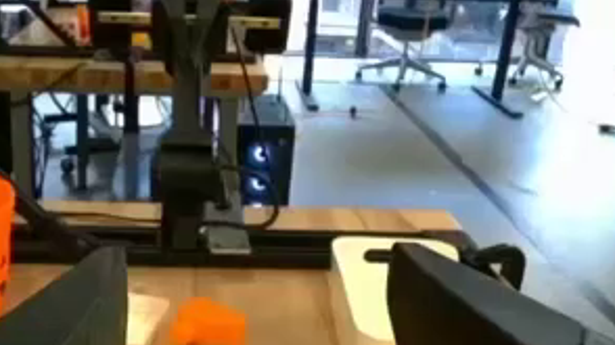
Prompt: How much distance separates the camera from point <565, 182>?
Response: 3.80 metres

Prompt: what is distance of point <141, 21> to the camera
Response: 0.62 metres

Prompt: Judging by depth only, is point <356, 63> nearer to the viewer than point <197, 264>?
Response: no

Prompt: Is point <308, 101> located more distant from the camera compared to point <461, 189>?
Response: yes

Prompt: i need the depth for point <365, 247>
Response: 0.79 metres

